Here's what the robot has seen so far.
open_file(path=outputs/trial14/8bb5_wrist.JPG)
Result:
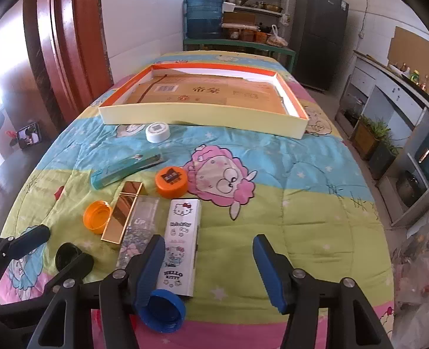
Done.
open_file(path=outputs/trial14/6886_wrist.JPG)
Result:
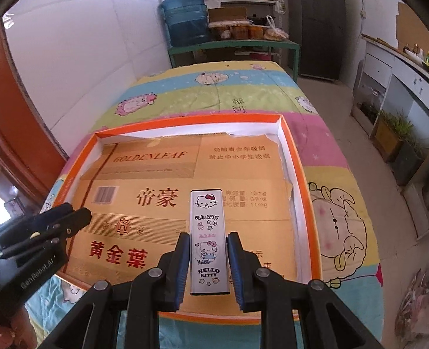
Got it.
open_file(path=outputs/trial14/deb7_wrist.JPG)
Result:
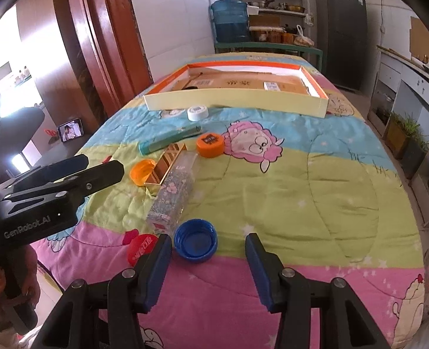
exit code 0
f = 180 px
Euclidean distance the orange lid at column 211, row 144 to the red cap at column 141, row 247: 120 mm.
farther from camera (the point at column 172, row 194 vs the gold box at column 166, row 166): The gold box at column 166, row 166.
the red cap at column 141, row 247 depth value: 115 mm.
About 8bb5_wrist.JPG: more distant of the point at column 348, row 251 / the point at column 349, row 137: The point at column 349, row 137.
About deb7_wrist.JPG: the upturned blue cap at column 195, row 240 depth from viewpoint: 124 mm.
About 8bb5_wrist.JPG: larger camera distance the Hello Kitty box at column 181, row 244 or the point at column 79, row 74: The point at column 79, row 74.
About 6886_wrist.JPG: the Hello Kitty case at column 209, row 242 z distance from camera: 115 mm.
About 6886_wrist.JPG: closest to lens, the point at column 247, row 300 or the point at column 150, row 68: The point at column 247, row 300.
